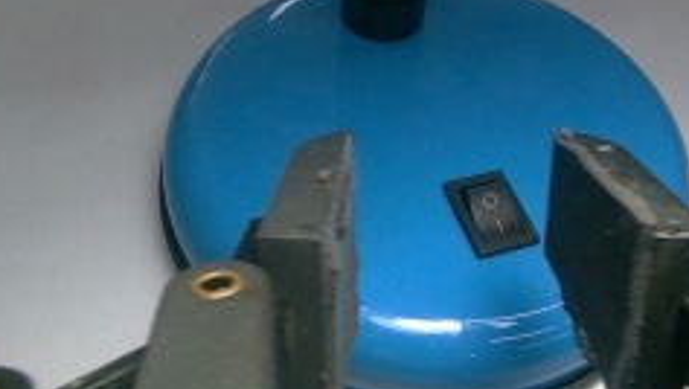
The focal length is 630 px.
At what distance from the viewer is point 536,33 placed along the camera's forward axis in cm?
18.3

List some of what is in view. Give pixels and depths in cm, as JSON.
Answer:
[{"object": "black rocker switch", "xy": [492, 219], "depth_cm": 14.1}]

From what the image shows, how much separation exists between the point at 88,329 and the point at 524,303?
100mm

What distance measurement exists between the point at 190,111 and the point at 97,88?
0.178ft

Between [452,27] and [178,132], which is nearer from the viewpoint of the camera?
[178,132]

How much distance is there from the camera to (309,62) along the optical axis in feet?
0.570

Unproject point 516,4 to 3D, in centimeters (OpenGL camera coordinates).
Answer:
(5.3, 5.9, -19.1)

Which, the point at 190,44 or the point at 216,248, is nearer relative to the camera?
the point at 216,248

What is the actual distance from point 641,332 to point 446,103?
3.92 inches

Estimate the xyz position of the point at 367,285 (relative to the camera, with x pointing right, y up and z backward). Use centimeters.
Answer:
(0.5, -1.9, -13.5)

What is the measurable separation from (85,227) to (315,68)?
0.241ft

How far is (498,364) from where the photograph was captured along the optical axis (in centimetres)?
13.0

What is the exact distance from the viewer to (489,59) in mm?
175

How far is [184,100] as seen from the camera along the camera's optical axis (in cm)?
16.7

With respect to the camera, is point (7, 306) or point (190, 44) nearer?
point (7, 306)

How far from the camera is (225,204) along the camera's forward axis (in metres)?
0.147

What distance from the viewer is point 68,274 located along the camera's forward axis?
161 mm

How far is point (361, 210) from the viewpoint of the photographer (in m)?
0.145
